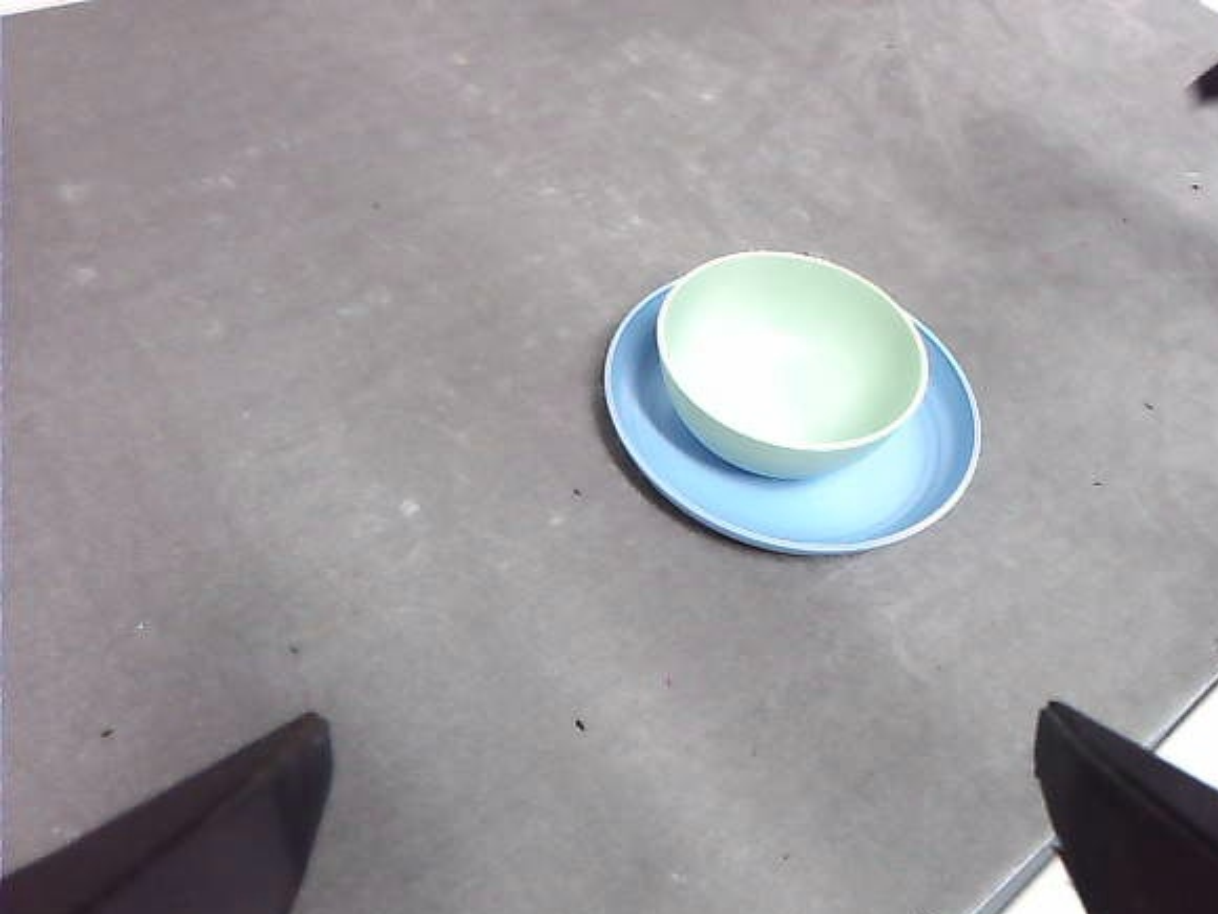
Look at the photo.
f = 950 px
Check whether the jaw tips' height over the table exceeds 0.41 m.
Nope
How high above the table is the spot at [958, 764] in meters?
Roughly 0.000 m
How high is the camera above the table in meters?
Roughly 0.380 m
